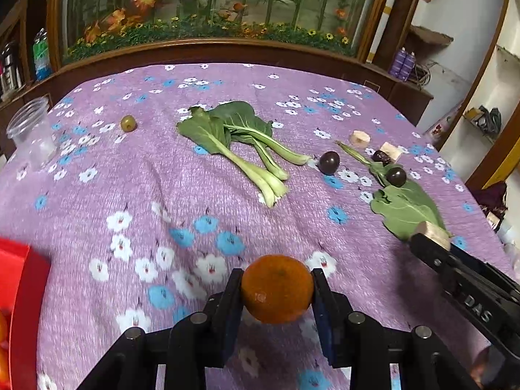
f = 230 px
[request] Which way should someone move the purple flowered cloth near (169, 189) so it appears centred left-to-right in the photo, with the camera unchanged?
[reply] Right
[request] Does the green olive-like fruit near (128, 123) have to shift right or left so it's in the horizontal middle of the photo?
[reply] Right
[request] Along the horizontal axis of the image, is the green olive-like fruit near (128, 123) left or right of the orange tangerine near (277, 289)?
[reply] Left
